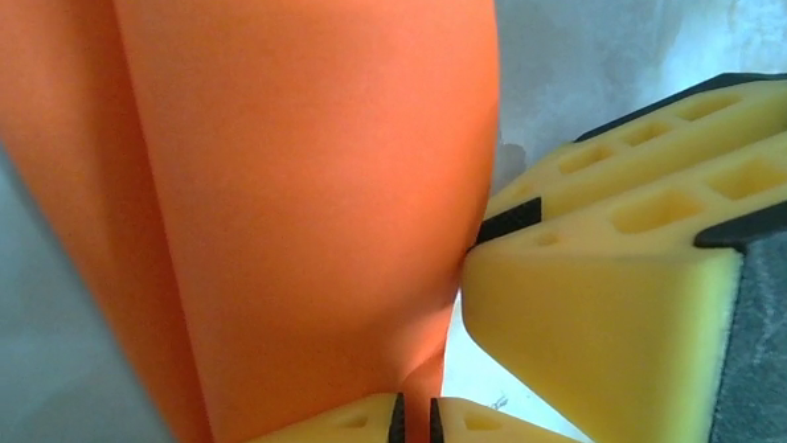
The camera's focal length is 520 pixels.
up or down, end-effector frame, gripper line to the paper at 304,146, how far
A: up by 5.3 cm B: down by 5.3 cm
A
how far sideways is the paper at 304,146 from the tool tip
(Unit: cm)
left by 1.5 cm
